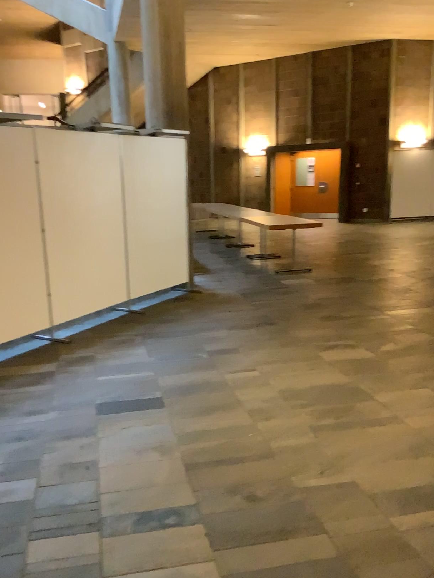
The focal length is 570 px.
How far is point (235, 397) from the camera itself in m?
3.96

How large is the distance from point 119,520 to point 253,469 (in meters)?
0.78

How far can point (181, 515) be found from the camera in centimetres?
262

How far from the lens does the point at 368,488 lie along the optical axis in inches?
112

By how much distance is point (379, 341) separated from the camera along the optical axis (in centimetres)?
487

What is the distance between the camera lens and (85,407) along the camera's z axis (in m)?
3.80

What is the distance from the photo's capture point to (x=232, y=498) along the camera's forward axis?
2752 millimetres

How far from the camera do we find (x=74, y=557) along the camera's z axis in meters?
2.32

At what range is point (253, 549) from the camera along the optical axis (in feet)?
7.75

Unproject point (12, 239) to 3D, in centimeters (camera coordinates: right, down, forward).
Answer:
(-171, -41, 478)

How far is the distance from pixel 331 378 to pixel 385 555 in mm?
1960

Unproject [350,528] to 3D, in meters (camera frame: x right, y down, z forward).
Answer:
(0.59, 1.05, 2.51)

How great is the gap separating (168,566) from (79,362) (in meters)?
2.62

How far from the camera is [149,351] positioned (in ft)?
15.9

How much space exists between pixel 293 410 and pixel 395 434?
0.66 meters

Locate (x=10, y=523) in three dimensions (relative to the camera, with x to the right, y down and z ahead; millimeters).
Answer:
(-938, 1063, 2567)
